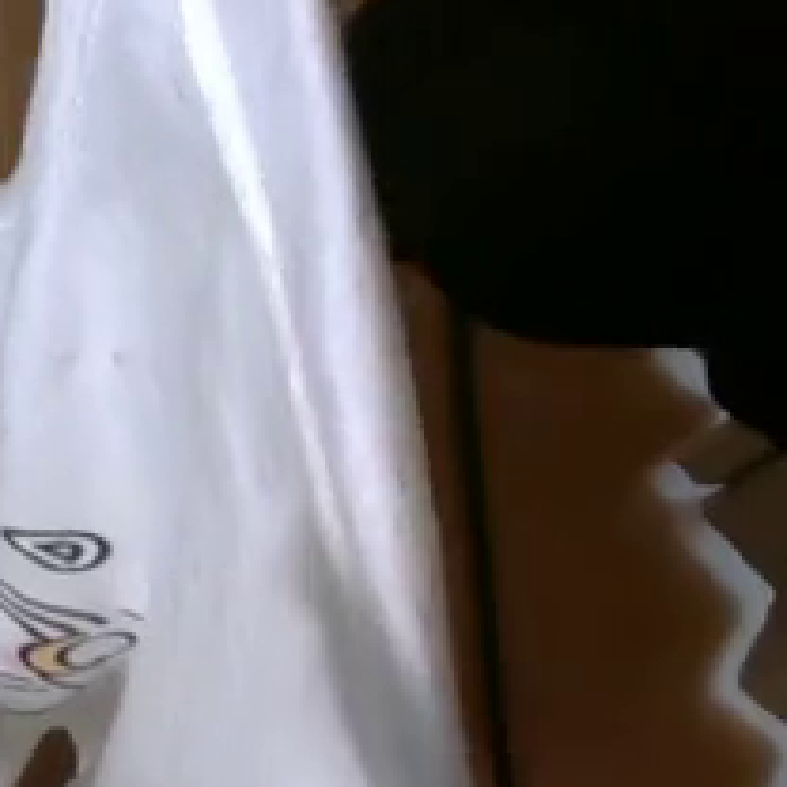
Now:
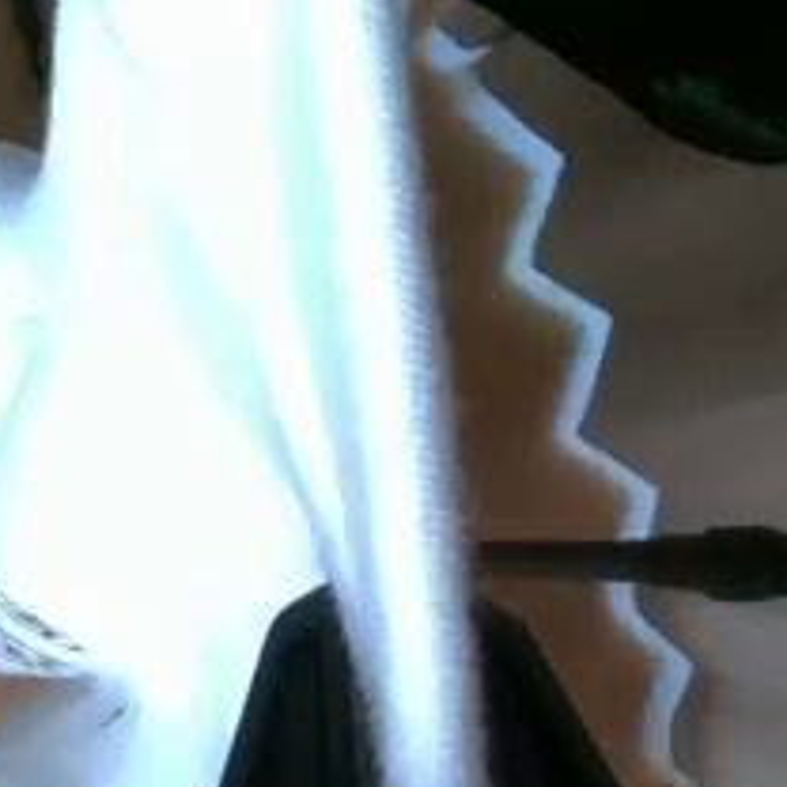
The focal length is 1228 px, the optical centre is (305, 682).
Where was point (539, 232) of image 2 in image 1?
[746, 657]
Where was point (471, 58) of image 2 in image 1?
[703, 493]
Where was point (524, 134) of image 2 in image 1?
[740, 566]
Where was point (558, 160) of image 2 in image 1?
[769, 592]
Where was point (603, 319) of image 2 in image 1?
out of view
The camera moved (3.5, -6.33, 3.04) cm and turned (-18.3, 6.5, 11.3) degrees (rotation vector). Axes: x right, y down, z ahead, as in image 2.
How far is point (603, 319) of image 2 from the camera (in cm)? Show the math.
Match in image 1: out of view, so can't triangulate
Depth by eye ≈ 126.4 cm
